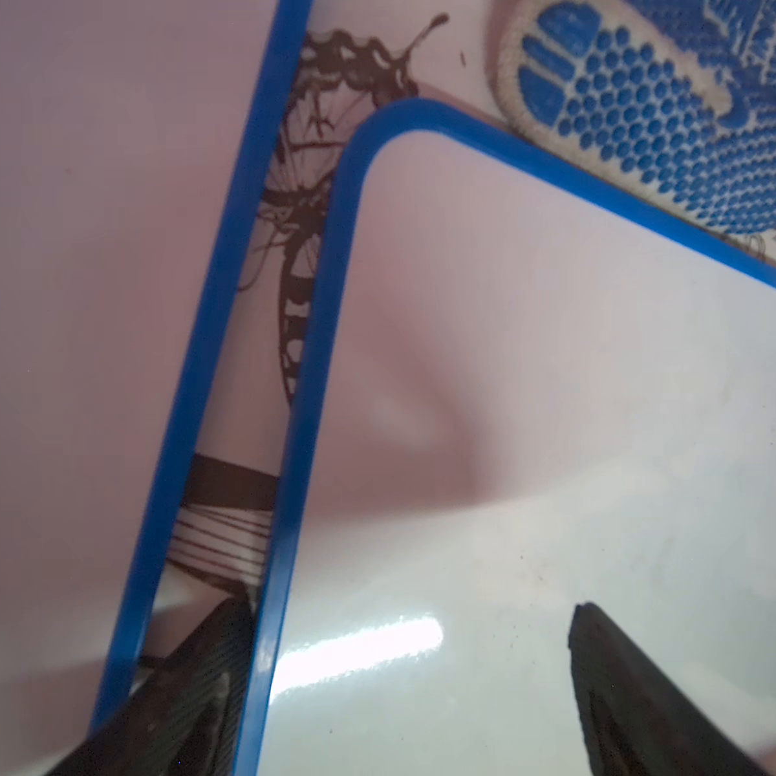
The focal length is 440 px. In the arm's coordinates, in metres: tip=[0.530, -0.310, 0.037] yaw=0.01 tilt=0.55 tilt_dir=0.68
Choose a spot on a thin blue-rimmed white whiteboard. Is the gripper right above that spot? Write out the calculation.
Thin blue-rimmed white whiteboard: pixel (269, 71)
Where the gripper would land: (391, 591)
Error right in the picture ≈ -0.024 m
Error up in the picture ≈ 0.104 m
Picture right, in the arm's axes = (cos(yaw), sin(yaw)) = (cos(0.01), sin(0.01)) = (1.000, 0.010)
Picture up, in the arm's axes = (-sin(yaw), cos(yaw)) = (-0.010, 1.000)
Move = error right * picture right + error up * picture up = -0.024 * (1.000, 0.010) + 0.104 * (-0.010, 1.000) = (-0.025, 0.104) m
Goal = tip + move = (0.530, -0.310) + (-0.025, 0.104) = (0.505, -0.206) m
Length of the move = sqrt((-0.025)^2 + 0.104^2) = 0.107 m
Lined up (within 0.02 m)? 0.107 >= 0.02, so no
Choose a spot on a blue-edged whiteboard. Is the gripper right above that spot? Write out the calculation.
Blue-edged whiteboard: pixel (592, 413)
Where the gripper would land: (391, 591)
Error right in the picture ≈ 0.060 m
Error up in the picture ≈ 0.037 m
Picture right, in the arm's axes = (cos(yaw), sin(yaw)) = (cos(0.01), sin(0.01)) = (1.000, 0.010)
Picture up, in the arm's axes = (-sin(yaw), cos(yaw)) = (-0.010, 1.000)
Move = error right * picture right + error up * picture up = 0.060 * (1.000, 0.010) + 0.037 * (-0.010, 1.000) = (0.060, 0.038) m
Goal = tip + move = (0.530, -0.310) + (0.060, 0.038) = (0.590, -0.272) m
Length of the move = sqrt(0.060^2 + 0.038^2) = 0.071 m
Lined up (within 0.02 m)? 0.071 >= 0.02, so no
